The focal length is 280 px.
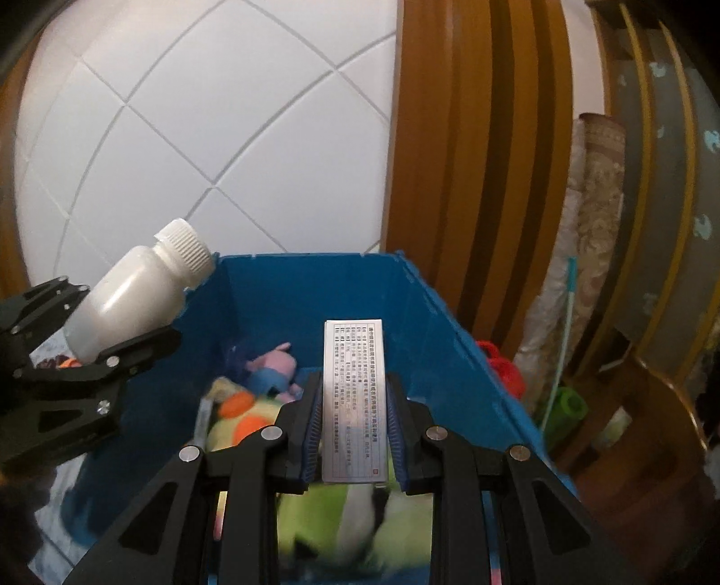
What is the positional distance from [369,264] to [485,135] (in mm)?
393

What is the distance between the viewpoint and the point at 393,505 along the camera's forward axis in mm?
212

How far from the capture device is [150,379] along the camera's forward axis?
24.6cm

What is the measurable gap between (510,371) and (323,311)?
1.564 feet

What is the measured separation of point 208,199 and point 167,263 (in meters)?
0.60

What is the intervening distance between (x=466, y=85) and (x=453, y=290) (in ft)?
1.60

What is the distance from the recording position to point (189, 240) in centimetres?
13.5

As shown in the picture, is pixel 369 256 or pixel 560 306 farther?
pixel 560 306

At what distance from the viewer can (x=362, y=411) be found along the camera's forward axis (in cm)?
10.7

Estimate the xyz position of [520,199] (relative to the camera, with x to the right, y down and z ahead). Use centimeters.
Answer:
(39.7, -25.7, 54.4)

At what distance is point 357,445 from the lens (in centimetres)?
10.1

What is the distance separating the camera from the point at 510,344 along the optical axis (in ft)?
2.57

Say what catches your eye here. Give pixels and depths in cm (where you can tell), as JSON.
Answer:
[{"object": "rolled rug", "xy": [590, 225]}, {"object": "pink toy", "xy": [275, 369], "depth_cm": 56.8}, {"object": "wooden chair", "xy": [639, 428]}, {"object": "small silver printed box", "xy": [354, 396], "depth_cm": 11.0}, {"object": "bottle", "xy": [135, 302], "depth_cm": 11.4}]

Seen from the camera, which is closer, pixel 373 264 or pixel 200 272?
pixel 200 272

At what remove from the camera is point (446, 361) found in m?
0.34

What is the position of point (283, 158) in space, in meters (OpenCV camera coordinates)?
(-0.172, -0.358, 0.586)

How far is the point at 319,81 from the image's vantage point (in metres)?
0.50

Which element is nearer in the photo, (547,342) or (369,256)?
(369,256)
